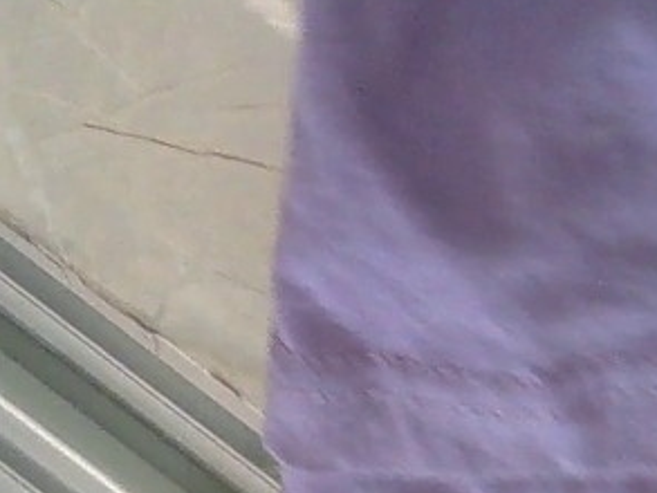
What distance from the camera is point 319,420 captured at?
14.4cm

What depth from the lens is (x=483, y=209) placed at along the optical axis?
0.126 metres

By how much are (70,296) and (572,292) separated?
10.6cm

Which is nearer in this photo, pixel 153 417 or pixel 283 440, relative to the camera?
pixel 283 440

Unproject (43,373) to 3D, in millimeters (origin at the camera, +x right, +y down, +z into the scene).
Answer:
(-60, 27, 191)

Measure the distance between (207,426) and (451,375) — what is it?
0.067 m

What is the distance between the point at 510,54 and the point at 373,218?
0.033 meters

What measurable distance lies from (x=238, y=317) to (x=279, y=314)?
0.018m

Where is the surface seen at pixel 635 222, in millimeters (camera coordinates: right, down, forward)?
(42, -3, 116)

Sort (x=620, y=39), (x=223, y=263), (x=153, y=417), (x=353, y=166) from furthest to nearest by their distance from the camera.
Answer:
(x=153, y=417)
(x=223, y=263)
(x=353, y=166)
(x=620, y=39)

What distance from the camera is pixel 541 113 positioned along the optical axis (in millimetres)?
115

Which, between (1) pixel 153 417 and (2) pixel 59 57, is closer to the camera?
(2) pixel 59 57

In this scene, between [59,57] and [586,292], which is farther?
[59,57]

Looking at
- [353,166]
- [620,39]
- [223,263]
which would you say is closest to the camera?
[620,39]

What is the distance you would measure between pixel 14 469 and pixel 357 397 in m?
0.098

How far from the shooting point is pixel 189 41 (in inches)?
5.46

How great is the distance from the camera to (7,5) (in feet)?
0.492

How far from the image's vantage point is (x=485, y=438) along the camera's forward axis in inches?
5.50

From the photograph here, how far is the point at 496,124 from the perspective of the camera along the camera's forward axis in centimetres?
11.8

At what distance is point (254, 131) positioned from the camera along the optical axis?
140 millimetres

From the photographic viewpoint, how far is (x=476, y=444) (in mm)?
141

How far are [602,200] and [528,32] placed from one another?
2.5 cm

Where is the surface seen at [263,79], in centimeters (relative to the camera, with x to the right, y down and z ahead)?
(-0.9, -2.5, 13.6)
